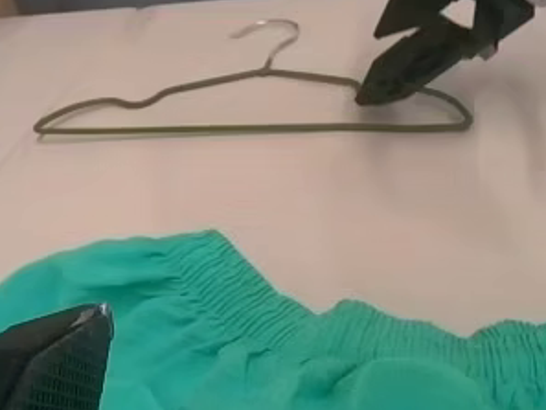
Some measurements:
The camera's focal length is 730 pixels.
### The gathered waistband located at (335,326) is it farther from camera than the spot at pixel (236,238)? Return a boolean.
False

